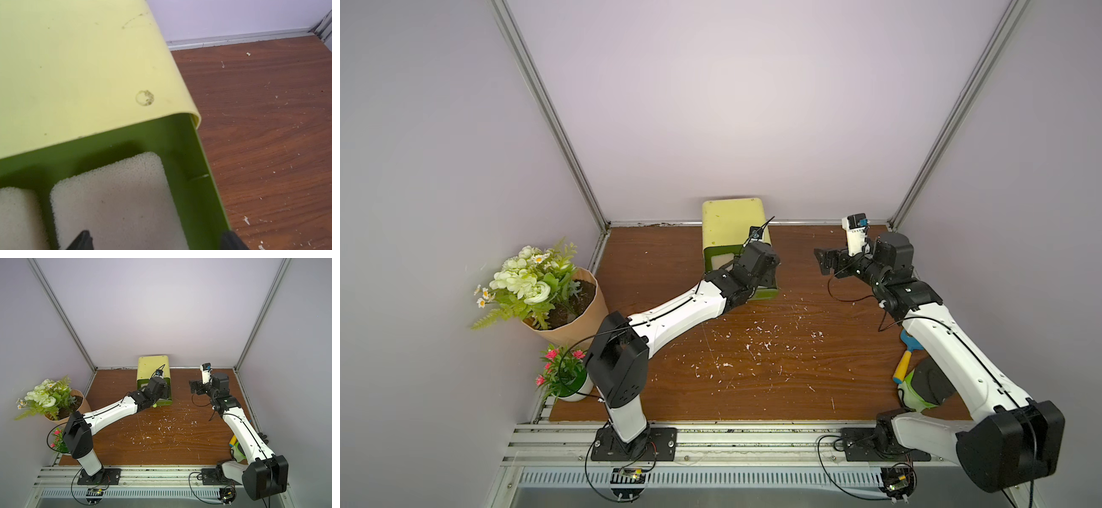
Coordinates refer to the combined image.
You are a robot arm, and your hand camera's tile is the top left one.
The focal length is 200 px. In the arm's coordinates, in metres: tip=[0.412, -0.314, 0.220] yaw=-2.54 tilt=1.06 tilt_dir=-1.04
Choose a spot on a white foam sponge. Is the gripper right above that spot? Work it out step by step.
White foam sponge: at (116, 198)
Where the gripper would land: (149, 237)
Error right in the picture ≈ -0.020 m
Error up in the picture ≈ 0.019 m
Picture right, in the arm's axes = (cos(yaw), sin(yaw)) = (cos(-2.54), sin(-2.54)) = (-0.824, -0.566)
Picture up, in the arm's axes = (-sin(yaw), cos(yaw)) = (0.566, -0.824)
Move = error right · picture right + error up · picture up = -0.020 · (-0.824, -0.566) + 0.019 · (0.566, -0.824) = (0.027, -0.004) m
Target = tip + move = (0.412, -0.314) + (0.027, -0.004) = (0.439, -0.318) m
Length of the move = √(0.027² + (-0.004)²) = 0.027 m
Lined up (within 0.02 m)? 0.027 ≥ 0.02, so no
